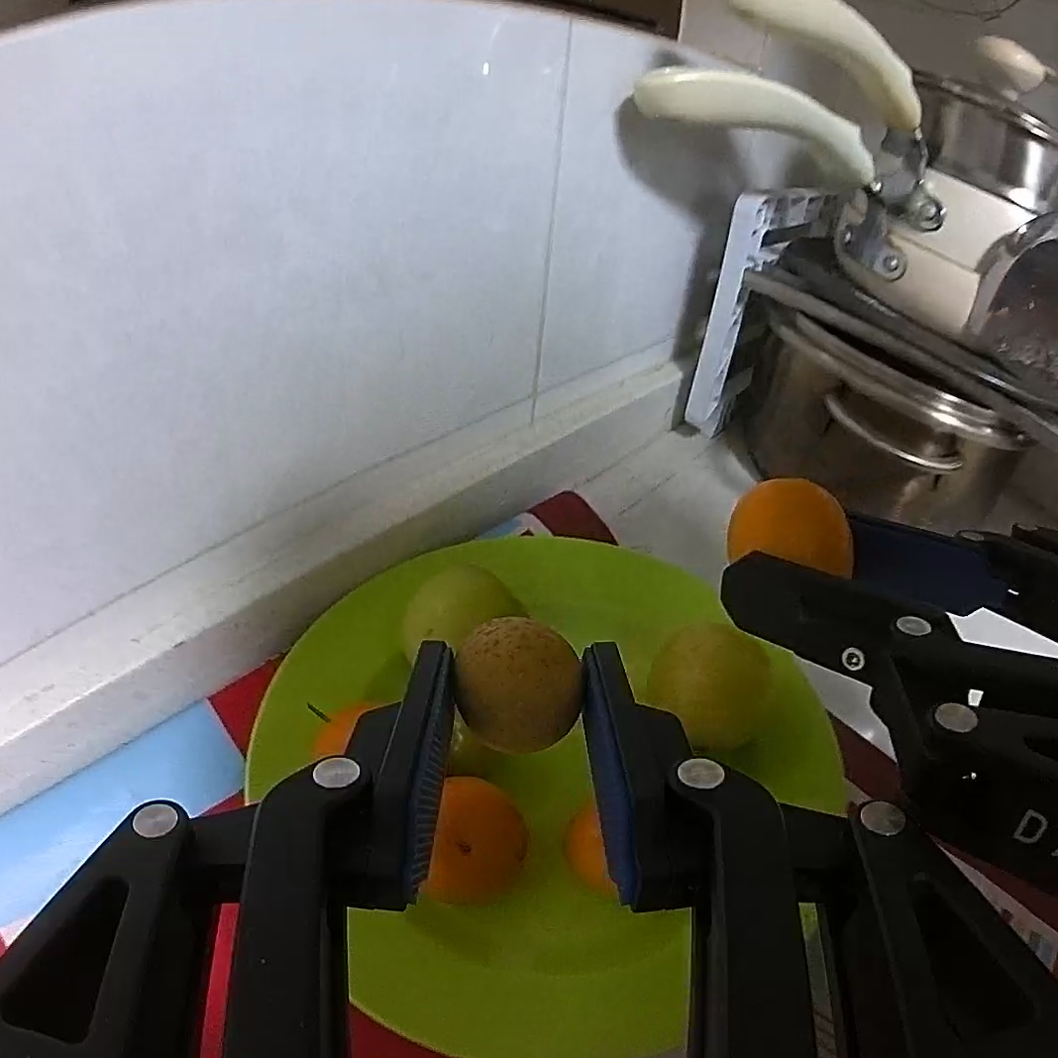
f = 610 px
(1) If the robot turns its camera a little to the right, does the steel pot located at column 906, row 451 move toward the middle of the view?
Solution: Yes.
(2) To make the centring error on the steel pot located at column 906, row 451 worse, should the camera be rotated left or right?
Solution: Left.
